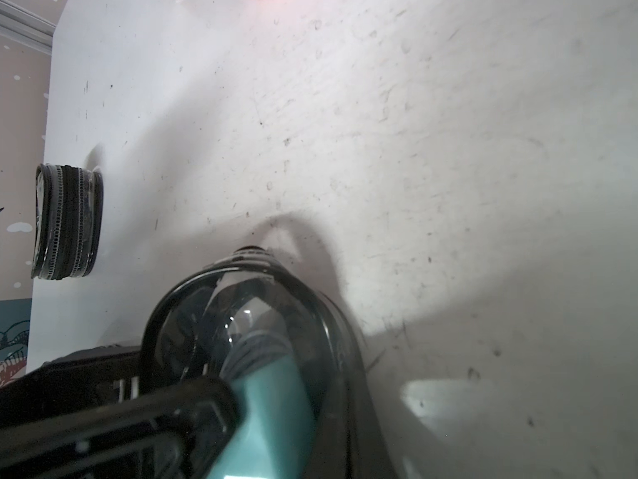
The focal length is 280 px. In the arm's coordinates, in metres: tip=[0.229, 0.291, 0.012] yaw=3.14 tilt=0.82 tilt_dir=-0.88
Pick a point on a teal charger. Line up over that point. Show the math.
Teal charger: at (272, 411)
Where the gripper would land: (358, 379)
Error right in the picture ≈ -0.011 m
Error up in the picture ≈ -0.002 m
Picture right, in the arm's axes = (cos(yaw), sin(yaw)) = (cos(3.14), sin(3.14)) = (-1.000, 0.002)
Picture up, in the arm's axes = (-sin(yaw), cos(yaw)) = (-0.002, -1.000)
Move = error right × picture right + error up × picture up = -0.011 × (-1.000, 0.002) + (-0.002) × (-0.002, -1.000) = (0.011, 0.002) m
Target = tip + move = (0.229, 0.291) + (0.011, 0.002) = (0.240, 0.293) m
Length of the move = √(0.011² + 0.002²) = 0.011 m
Already lined up (within 0.02 m)? 0.011 < 0.02, so yes
